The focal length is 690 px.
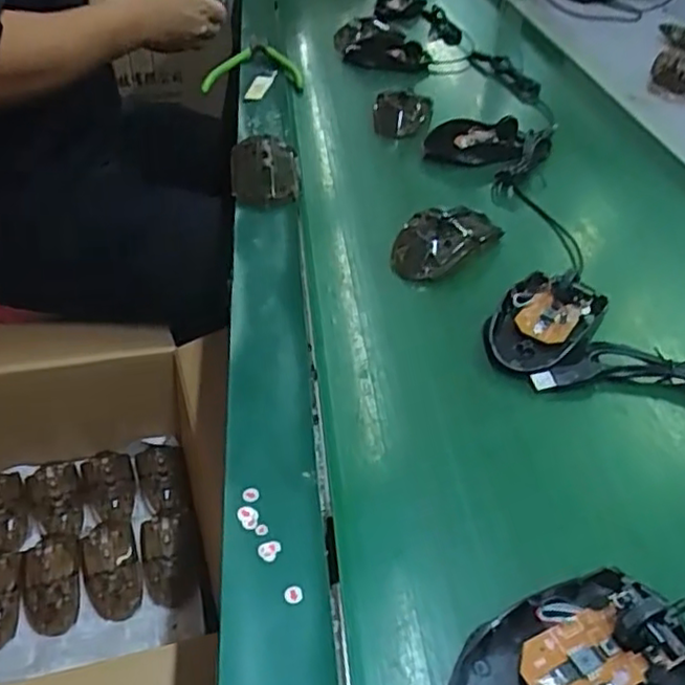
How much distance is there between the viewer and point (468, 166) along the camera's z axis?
2.174 ft

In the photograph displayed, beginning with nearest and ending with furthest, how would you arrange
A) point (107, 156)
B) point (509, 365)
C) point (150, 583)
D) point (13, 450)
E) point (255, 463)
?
point (255, 463) < point (509, 365) < point (150, 583) < point (13, 450) < point (107, 156)

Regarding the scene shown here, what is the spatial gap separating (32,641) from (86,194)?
0.666m

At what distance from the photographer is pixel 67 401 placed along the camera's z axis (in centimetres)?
81.6

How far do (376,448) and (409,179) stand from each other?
35.1 centimetres

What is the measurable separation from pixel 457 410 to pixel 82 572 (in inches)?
20.73

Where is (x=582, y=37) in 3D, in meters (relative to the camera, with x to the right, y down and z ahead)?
(0.403, -0.512, 1.160)

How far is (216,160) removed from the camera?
3.492 ft

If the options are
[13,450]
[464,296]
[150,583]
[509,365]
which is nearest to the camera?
[509,365]

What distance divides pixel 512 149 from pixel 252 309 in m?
0.349

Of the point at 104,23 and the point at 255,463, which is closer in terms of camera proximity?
the point at 255,463

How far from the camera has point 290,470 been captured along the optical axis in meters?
0.369

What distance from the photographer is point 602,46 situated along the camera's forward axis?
115.1 cm

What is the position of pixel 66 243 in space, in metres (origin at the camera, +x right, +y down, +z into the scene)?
(-0.488, -0.175, 1.222)

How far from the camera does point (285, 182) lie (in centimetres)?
60.1

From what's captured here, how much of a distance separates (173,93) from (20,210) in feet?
1.095

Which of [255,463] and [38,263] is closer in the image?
[255,463]

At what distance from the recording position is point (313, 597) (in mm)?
318

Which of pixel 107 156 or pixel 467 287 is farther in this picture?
pixel 107 156

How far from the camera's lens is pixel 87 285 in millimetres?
1323

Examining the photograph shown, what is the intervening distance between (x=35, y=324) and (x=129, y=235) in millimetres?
310

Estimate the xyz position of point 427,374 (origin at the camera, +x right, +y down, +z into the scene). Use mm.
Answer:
(54, 20, 437)

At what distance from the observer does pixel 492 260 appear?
0.553m
